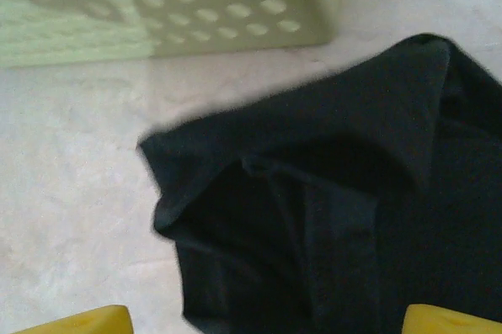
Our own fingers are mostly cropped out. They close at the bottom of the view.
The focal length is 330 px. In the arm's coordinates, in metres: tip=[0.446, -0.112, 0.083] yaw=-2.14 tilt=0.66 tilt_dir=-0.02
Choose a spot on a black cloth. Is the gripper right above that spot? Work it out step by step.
Black cloth: at (371, 190)
Where the gripper would land: (310, 292)
Error right in the image ~ 0.027 m
Error up in the image ~ 0.040 m
Image right, in the arm's axes = (cos(yaw), sin(yaw)) = (cos(-2.14), sin(-2.14)) = (-0.539, -0.842)
Image up, in the arm's axes = (-sin(yaw), cos(yaw)) = (0.842, -0.539)
Move = error right * image right + error up * image up = 0.027 * (-0.539, -0.842) + 0.040 * (0.842, -0.539) = (0.019, -0.044) m
Goal = tip + move = (0.446, -0.112) + (0.019, -0.044) = (0.465, -0.156) m
Distance to move = sqrt(0.019**2 + (-0.044)**2) = 0.048 m
Lined up (within 0.02 m)? 0.048 >= 0.02, so no
